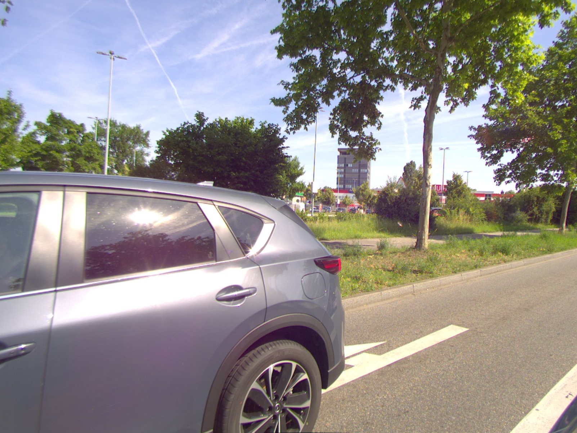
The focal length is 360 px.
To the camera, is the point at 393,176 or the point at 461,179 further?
the point at 461,179

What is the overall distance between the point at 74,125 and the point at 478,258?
105 feet

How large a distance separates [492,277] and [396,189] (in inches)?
618

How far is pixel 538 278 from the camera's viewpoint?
27.0 feet

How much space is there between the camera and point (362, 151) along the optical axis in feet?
46.6

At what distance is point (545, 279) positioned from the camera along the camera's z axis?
8108mm

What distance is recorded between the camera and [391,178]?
24423 millimetres

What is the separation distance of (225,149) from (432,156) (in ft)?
24.6

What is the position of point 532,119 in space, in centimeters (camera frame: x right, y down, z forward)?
(1202, -458, 1700)

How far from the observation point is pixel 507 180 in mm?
20860

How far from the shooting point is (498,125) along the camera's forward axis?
19133 millimetres

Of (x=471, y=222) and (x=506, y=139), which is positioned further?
(x=471, y=222)

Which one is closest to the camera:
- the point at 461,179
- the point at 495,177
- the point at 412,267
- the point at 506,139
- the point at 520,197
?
the point at 412,267

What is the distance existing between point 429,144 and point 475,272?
156 inches

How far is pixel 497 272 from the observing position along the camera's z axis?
8933 millimetres

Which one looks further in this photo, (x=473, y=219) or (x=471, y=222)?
(x=473, y=219)

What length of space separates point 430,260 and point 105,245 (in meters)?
7.67

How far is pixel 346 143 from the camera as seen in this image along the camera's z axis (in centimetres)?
1376

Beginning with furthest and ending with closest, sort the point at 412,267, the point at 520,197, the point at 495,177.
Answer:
the point at 520,197 > the point at 495,177 > the point at 412,267

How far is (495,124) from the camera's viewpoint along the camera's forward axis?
72.0 feet

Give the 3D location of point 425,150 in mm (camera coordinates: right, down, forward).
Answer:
(4101, -1904, 10483)

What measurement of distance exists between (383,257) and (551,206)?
35575 mm

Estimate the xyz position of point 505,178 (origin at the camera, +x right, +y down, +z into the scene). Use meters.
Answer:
(13.97, -2.33, 22.35)
